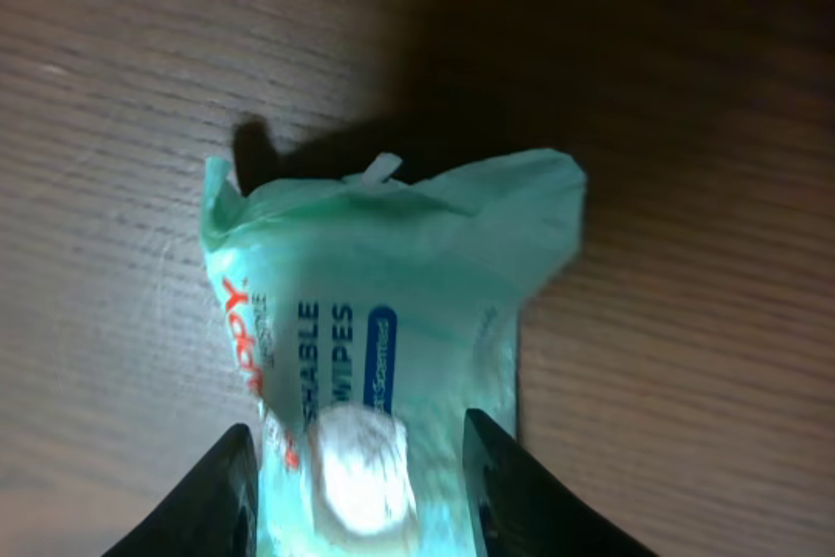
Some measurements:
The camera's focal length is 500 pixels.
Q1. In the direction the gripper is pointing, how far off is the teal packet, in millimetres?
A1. 16mm.

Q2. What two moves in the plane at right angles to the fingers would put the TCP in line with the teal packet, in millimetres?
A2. Right by 6mm, up by 32mm.

